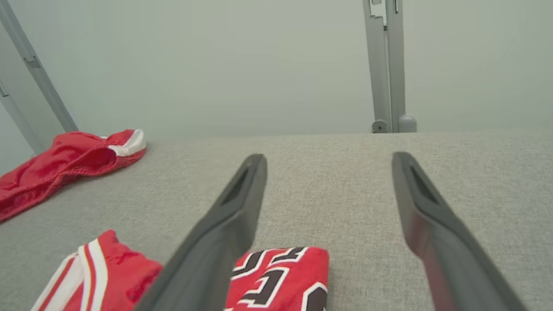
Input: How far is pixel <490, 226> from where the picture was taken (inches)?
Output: ~8.9 in
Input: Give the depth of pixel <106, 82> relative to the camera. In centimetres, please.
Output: ~86.8 cm
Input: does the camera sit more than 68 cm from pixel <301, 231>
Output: no
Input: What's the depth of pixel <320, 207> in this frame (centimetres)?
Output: ~29.7 cm
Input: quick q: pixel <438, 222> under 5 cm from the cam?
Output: no
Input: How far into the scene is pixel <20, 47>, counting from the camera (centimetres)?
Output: ~88.1 cm
